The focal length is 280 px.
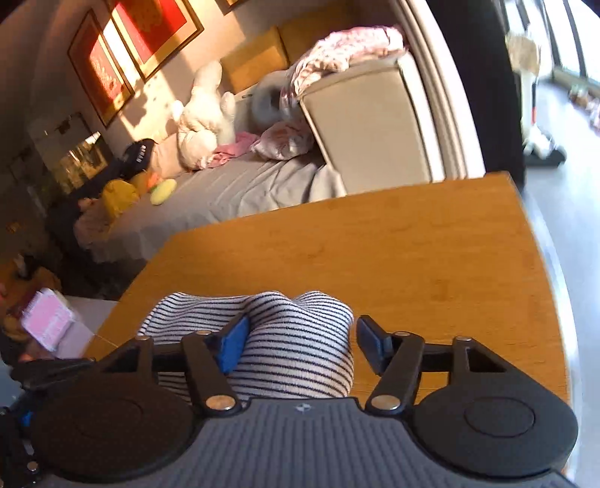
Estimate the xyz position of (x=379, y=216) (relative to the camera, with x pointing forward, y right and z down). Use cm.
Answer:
(29.0, 8.2, -4.1)

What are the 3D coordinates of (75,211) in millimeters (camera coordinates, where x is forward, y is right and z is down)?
(1886, -2065, -398)

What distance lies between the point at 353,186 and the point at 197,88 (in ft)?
3.80

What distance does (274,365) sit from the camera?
10.3 cm

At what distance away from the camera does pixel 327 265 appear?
0.27 metres

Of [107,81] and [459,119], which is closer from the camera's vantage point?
[459,119]

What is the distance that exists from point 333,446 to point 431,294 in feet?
0.57

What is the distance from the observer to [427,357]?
0.08m

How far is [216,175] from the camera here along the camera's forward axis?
3.548 feet

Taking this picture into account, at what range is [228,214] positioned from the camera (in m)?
0.89

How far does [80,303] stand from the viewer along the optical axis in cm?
92.7

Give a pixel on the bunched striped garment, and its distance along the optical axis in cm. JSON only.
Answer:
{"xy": [293, 338], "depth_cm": 11.1}

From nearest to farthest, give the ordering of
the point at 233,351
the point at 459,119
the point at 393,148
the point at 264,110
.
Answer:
the point at 233,351 → the point at 393,148 → the point at 459,119 → the point at 264,110

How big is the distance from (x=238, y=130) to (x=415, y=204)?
1.21 m

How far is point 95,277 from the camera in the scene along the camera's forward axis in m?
1.94

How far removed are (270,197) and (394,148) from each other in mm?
371

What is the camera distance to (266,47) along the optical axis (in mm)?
1122
